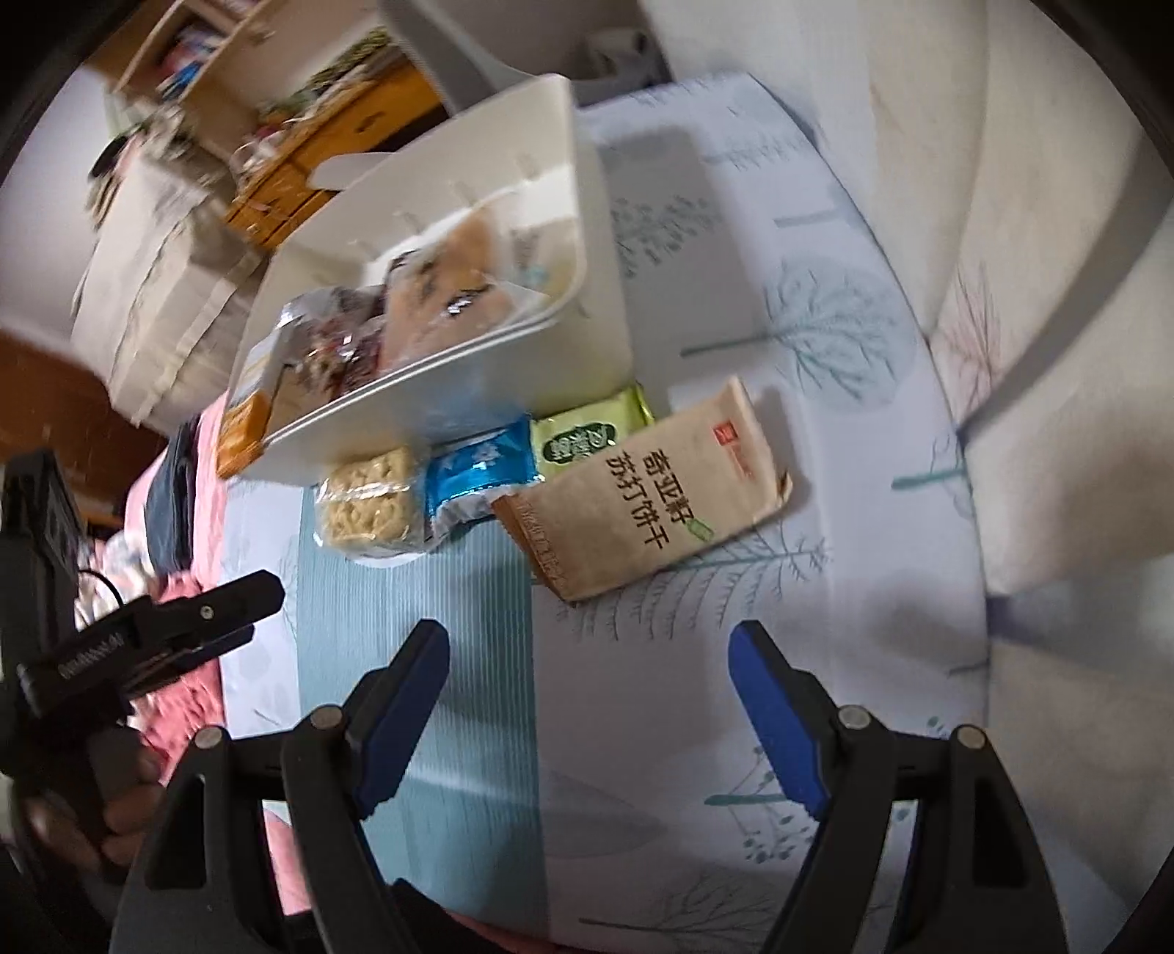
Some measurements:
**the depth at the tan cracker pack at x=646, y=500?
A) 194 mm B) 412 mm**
A)

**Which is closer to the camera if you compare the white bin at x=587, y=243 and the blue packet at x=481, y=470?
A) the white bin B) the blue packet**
A)

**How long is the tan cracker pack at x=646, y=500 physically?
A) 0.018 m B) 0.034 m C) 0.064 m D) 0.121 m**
D)

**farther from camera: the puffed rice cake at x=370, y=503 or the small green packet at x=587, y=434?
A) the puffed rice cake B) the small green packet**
A)

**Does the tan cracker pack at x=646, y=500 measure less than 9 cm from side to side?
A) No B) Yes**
B)

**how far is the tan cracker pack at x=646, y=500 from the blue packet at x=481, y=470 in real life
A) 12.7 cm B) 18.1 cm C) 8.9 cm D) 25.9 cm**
C)

